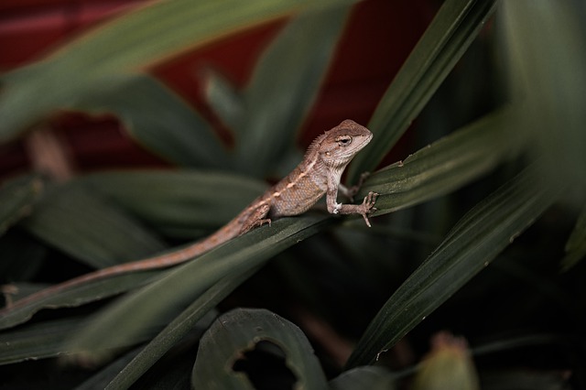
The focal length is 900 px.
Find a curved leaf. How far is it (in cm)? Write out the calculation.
Position in the image: (457, 261)
Endpoints: (347, 365), (541, 178)
Apparent size = sqrt((541 - 347)^2 + (365 - 178)^2) = 269 px
Real size: about 9.9 cm
Distance = focal length * real size / apparent size = 900 * 9.9 / 269 = 33.1 cm
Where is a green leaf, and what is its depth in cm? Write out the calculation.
Position in the image: (190, 283)
Endpoints: (73, 347), (324, 217)
Apparent size = sqrt((324 - 73)^2 + (347 - 217)^2) = 283 px
Real size: about 9.1 cm
Distance = focal length * real size / apparent size = 900 * 9.1 / 283 = 28.9 cm
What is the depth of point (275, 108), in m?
0.492
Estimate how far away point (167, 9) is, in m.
0.286
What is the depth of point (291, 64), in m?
0.490
